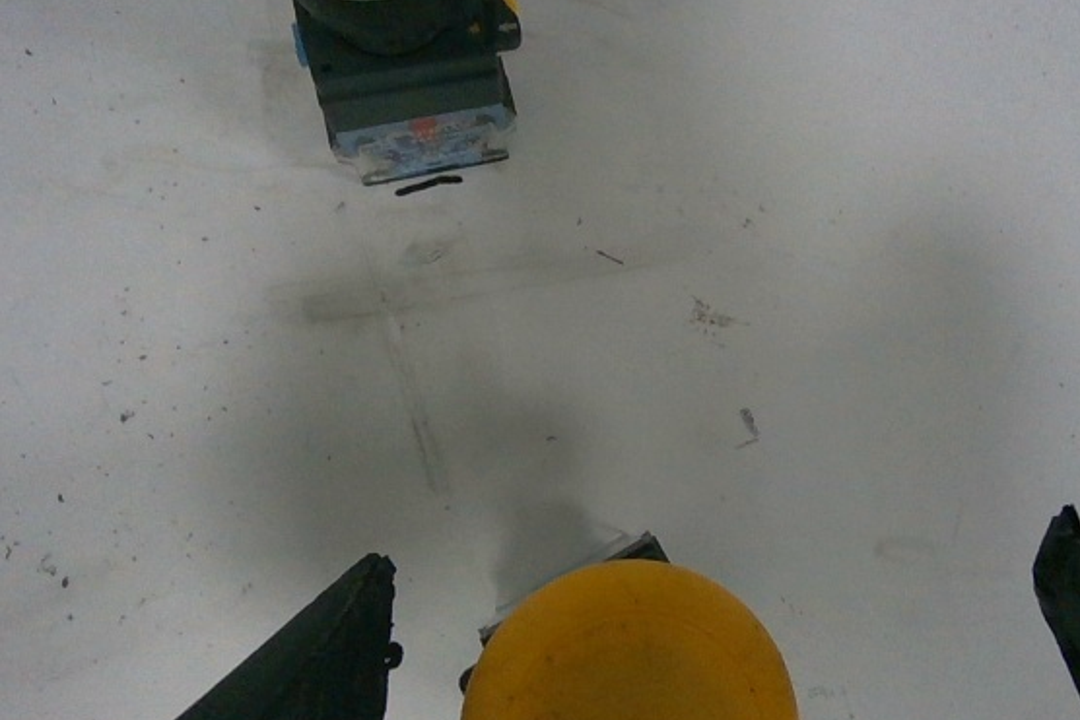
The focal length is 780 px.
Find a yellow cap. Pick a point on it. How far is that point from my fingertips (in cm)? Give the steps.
Where the fingertips would meet: at (683, 555), depth ~ 10.0 cm
Yellow cap: at (632, 713), depth ~ 8.4 cm
Forward = object depth - fingertip depth = 8.4 - 10.0 = -1.6 cm
Right of the fingertips ~ -0.7 cm
Down from the fingertips ~ 1.4 cm
Distance = sqrt(forward**2 + right**2 + down**2) = sqrt((-1.6)**2 + (-0.7)**2 + 1.4**2) = 2.2 cm
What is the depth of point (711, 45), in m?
0.182
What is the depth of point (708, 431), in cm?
16.8
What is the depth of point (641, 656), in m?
0.086
